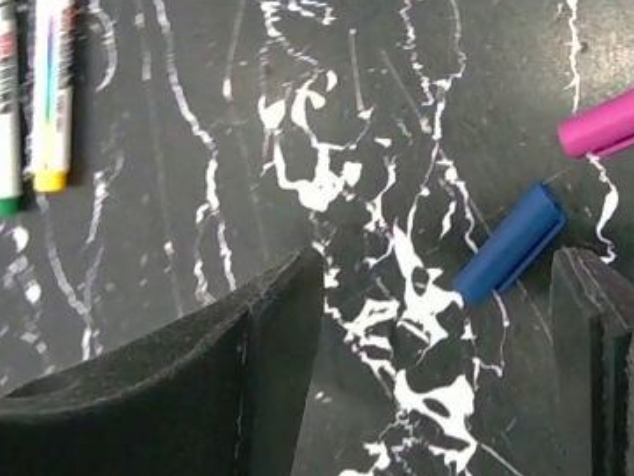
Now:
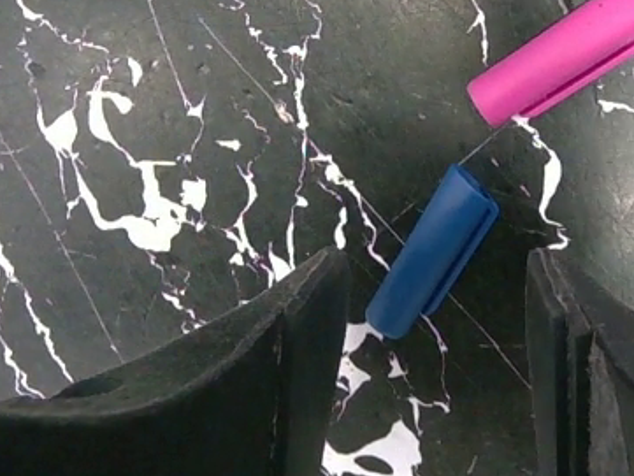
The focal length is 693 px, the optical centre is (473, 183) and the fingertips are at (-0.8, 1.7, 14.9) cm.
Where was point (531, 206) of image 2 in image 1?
[591, 224]
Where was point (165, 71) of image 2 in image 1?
[351, 83]
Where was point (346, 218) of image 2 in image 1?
[454, 209]
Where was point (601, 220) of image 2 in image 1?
out of view
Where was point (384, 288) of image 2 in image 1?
[468, 267]
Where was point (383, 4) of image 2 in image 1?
[509, 60]
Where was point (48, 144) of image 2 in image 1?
[261, 121]
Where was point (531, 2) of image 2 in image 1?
[615, 75]
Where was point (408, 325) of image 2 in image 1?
[482, 299]
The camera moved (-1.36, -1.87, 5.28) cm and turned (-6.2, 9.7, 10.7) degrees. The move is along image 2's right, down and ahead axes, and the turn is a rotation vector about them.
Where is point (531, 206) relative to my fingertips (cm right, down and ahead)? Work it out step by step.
Match in image 1: (591, 224)
Lens distortion: small
Without the rotation = (591, 224) rotated by (6.2, -9.7, -10.7) degrees = (472, 138)
Parallax in y = 138 - 206 = -68 px
Pixels from centre = 138 - 183 = -45 px
Depth = (focal length * move down - pixels from centre * move ahead) / parallax = (693 * (-1.87) - (-45) * 5.28) / (-68) = (-1295.91 - (-237.6)) / (-68) = -1058.31 / (-68) = 15.6 cm
Right of the camera = (x - centre x) * depth / focal length = (531 - 473) * 15.6 / 693 = 1.3 cm
Down from the camera = (y - centre y) * depth / focal length = (206 - 183) * 15.6 / 693 = 0.5 cm
Offset = (right, down, depth) - fingertips = (1.3, 0.5, 15.6) - (-0.8, 1.7, 14.9) = (2.1, -1.2, 0.7) cm
If I closed now, would that point be between the fingertips? maybe
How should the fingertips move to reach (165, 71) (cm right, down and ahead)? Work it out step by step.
Match in image 1: (351, 83)
Lens distortion: small
Without the rotation = (351, 83) rotated by (6.2, -9.7, -10.7) degrees = (196, 36)
Parallax in y = 36 - 71 = -35 px
Pixels from centre = 36 - 183 = -147 px
Depth = (focal length * move down - pixels from centre * move ahead) / parallax = (693 * (-1.87) - (-147) * 5.28) / (-35) = (-1295.91 - (-776.16)) / (-35) = -519.75 / (-35) = 14.8 cm
Right of the camera = (x - centre x) * depth / focal length = (165 - 473) * 14.8 / 693 = -6.6 cm
Down from the camera = (y - centre y) * depth / focal length = (71 - 183) * 14.8 / 693 = -2.4 cm
Offset = (right, down, depth) - fingertips = (-6.6, -2.4, 14.8) - (-0.8, 1.7, 14.9) = (-5.8, -4.1, -0.1) cm
If I closed now, would that point be between the fingertips? no
